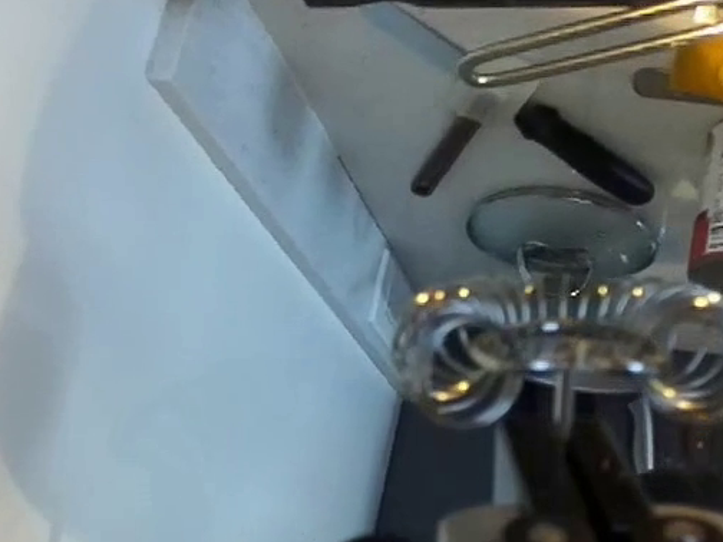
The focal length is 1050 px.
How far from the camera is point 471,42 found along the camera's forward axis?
2.400 ft

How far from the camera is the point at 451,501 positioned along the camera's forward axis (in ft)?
3.920

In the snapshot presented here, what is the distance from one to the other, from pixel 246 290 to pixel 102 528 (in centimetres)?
24.2

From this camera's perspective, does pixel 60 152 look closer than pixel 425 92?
Yes

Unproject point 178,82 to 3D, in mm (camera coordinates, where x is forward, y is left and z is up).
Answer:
(675, 116, 118)

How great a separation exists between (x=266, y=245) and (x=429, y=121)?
0.165 meters

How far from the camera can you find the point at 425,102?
0.817 metres

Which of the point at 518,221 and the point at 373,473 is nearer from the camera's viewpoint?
the point at 518,221

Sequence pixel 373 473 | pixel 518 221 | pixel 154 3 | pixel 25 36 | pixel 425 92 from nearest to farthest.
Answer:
pixel 25 36, pixel 154 3, pixel 425 92, pixel 518 221, pixel 373 473

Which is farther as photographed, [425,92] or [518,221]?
[518,221]

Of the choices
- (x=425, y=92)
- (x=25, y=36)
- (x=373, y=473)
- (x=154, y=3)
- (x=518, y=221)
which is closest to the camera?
(x=25, y=36)

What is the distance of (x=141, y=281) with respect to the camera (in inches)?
26.75

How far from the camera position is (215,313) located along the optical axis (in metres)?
0.786

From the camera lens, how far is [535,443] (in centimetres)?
14.9

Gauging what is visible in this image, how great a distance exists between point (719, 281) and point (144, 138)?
399 mm

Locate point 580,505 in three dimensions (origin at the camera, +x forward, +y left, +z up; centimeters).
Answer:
(13.1, -2.7, -3.0)

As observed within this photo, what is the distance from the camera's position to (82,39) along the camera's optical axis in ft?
1.971

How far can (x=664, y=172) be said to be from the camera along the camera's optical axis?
83.0 centimetres

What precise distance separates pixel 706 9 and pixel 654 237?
32.8 cm

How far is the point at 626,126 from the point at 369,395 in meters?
0.487

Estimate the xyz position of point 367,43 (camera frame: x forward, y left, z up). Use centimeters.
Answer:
(76.3, -0.4, 16.1)

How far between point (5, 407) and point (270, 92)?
33.5 cm

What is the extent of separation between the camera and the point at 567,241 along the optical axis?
951 mm
